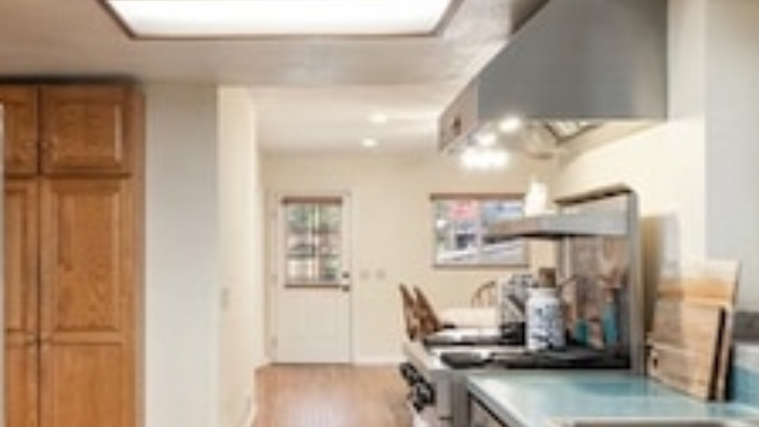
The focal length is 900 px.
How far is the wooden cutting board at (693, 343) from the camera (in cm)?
268.8
